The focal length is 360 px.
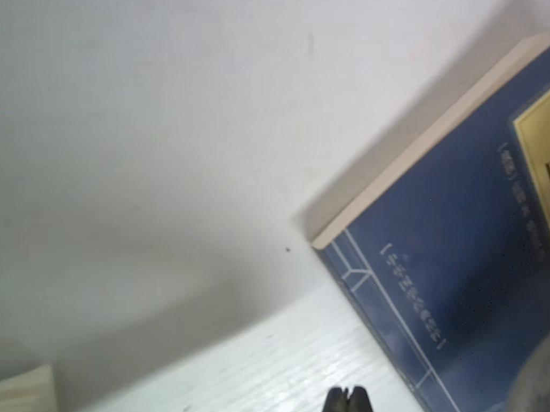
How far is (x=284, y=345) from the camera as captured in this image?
114 mm

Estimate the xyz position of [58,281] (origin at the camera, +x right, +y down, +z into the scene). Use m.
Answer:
(-0.047, 0.016, 0.094)

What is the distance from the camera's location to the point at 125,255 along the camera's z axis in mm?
97

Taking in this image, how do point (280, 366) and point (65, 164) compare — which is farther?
point (280, 366)

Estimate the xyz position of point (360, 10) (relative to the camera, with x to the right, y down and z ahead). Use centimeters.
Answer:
(2.7, -5.6, 10.7)

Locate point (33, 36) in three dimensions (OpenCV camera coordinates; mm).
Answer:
(-48, -33, 86)

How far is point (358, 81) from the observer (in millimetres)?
109

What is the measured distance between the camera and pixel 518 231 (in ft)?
0.422

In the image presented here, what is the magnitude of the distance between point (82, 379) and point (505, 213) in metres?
0.143

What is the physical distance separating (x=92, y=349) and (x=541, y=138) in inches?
6.35

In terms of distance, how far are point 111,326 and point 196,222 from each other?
0.030 meters

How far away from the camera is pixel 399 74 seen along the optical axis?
0.373 ft

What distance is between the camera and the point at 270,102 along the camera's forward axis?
0.336 ft

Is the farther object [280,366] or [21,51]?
[280,366]

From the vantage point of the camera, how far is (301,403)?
11.9 centimetres

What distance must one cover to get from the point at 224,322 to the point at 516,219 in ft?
0.378

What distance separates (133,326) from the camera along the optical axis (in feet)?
0.329

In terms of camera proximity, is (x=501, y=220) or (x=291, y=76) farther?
(x=501, y=220)

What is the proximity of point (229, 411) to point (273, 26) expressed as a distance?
10.4cm

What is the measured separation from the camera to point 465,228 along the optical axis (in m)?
0.122

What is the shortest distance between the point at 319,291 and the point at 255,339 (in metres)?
0.023
